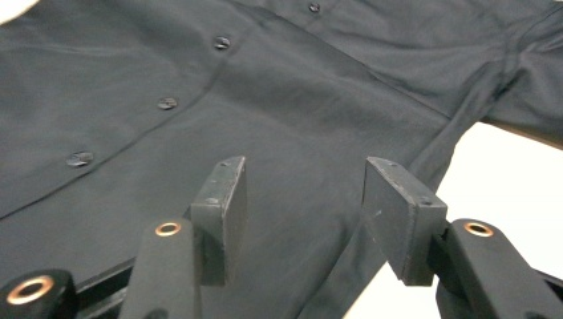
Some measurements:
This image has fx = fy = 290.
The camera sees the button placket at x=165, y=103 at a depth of 0.232 m.
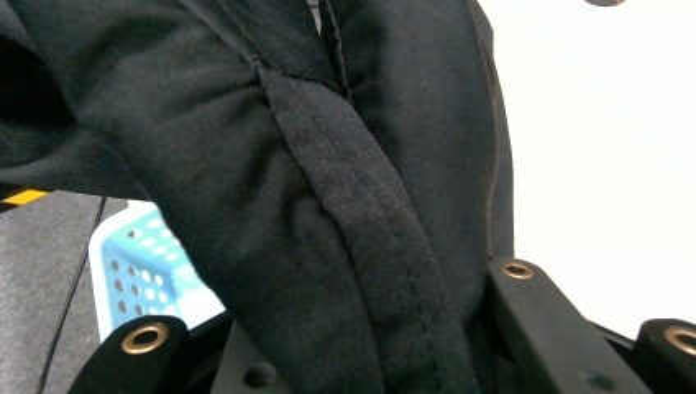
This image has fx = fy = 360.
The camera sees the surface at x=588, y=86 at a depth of 0.340 m.
